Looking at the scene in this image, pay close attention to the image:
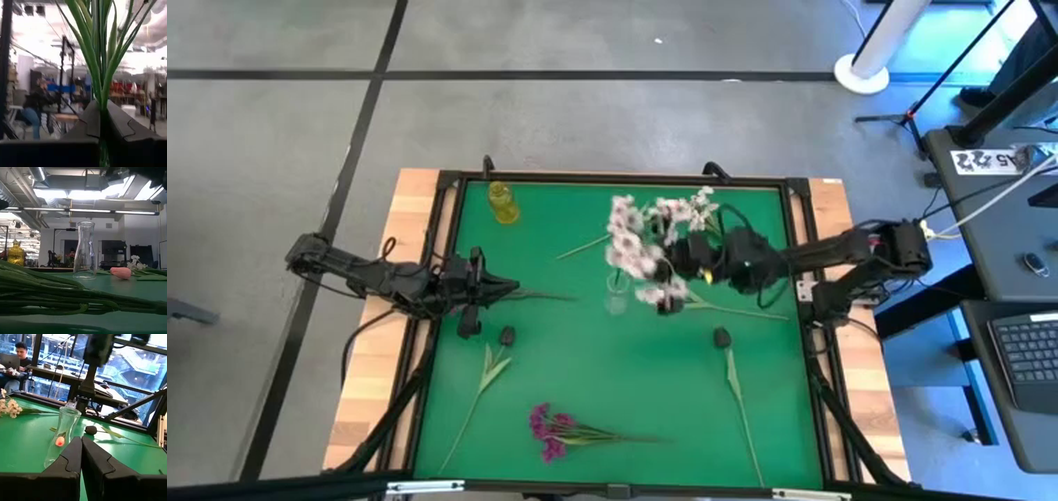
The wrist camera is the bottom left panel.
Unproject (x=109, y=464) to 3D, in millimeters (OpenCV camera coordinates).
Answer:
(11, 21, 68)

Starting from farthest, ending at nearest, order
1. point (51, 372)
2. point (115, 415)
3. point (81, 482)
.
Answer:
point (51, 372), point (115, 415), point (81, 482)

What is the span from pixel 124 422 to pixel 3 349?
10.433 feet

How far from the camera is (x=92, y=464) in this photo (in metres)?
0.072

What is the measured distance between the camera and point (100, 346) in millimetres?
378

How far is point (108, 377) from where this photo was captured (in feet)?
11.115

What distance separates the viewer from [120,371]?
3305mm

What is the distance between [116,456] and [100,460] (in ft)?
1.471

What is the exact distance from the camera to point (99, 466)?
6.6 centimetres

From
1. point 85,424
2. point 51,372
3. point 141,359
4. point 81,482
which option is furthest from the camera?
point 141,359

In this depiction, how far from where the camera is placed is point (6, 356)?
91.53 inches

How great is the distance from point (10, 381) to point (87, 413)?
1.933 metres

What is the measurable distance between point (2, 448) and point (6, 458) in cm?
4.1

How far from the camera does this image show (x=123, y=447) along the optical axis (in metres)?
0.577

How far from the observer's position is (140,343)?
1.161 feet

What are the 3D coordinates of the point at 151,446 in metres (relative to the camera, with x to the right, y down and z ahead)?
(0.280, 0.121, 0.661)

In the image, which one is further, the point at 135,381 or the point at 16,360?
the point at 135,381

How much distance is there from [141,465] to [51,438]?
29.2 cm

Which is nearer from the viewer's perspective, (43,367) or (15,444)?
(15,444)

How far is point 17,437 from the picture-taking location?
41.8cm

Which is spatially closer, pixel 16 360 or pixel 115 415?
pixel 115 415

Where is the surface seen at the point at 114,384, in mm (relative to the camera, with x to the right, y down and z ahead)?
(667, -721, 3390)

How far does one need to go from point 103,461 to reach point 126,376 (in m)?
3.481
